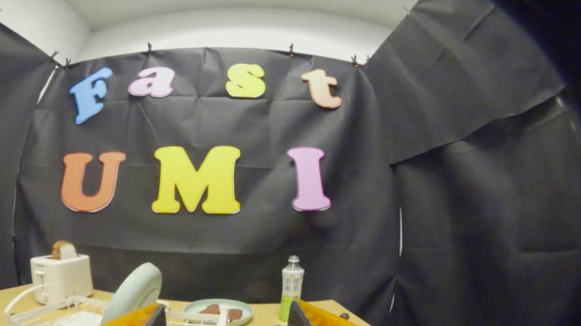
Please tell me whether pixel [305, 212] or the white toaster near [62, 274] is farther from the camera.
Pixel [305, 212]
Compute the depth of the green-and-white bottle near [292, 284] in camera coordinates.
0.590 m
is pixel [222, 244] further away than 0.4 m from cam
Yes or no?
Yes
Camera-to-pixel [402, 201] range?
1.062 m
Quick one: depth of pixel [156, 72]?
1.062 m
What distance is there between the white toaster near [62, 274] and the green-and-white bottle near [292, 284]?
0.654 m
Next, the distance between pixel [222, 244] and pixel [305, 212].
0.365 m
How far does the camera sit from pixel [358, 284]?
0.927 m
